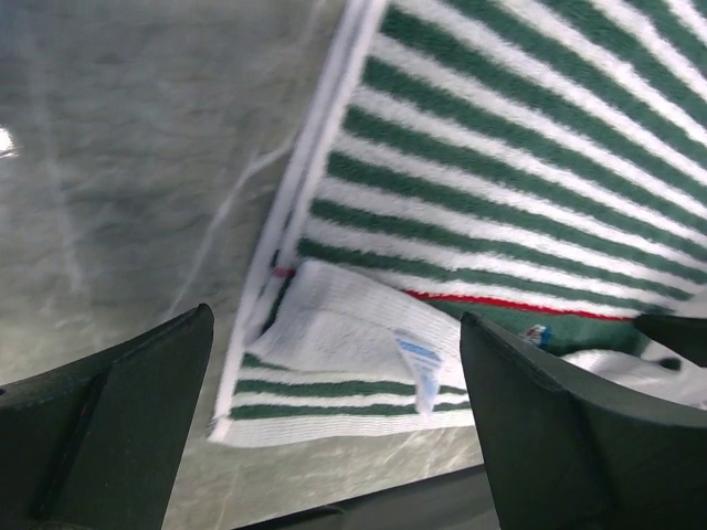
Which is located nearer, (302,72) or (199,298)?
(302,72)

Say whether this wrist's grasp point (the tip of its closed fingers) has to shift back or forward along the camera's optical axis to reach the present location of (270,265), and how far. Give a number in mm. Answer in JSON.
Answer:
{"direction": "forward", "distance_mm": 21}

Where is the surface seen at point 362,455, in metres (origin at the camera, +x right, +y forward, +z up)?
(0.007, 0.272, -0.119)

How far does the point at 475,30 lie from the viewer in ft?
0.501

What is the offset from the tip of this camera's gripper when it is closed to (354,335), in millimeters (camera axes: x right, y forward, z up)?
(7, 36, -11)

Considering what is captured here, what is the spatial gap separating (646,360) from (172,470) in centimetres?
35.7

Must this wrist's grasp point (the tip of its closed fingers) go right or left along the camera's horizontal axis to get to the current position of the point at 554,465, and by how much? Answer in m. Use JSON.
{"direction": "right", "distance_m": 0.044}

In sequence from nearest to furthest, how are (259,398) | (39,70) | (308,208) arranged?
(39,70) → (308,208) → (259,398)

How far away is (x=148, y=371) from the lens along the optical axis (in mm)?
104

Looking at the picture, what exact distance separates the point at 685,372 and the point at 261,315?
47.3cm

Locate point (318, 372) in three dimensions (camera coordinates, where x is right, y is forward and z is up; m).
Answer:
(-0.016, 0.210, -0.051)

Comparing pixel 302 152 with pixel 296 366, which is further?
pixel 296 366

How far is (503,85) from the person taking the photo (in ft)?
0.554

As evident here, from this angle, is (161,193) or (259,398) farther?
(259,398)

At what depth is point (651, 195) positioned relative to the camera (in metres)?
0.250

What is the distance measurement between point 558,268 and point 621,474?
204 millimetres

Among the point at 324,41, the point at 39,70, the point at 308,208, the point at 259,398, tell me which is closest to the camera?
the point at 39,70

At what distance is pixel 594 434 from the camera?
66 mm

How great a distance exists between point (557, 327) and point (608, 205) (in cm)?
8.5

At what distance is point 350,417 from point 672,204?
0.771ft

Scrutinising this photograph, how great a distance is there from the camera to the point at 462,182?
0.608 feet

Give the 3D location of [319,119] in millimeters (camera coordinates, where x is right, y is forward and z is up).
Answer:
(-11, 147, 51)

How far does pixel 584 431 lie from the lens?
6.9 cm

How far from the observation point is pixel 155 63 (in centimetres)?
12.0

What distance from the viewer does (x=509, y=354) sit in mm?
103

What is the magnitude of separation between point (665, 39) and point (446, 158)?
11.7 centimetres

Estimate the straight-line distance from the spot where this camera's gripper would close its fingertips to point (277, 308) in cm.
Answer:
4.0
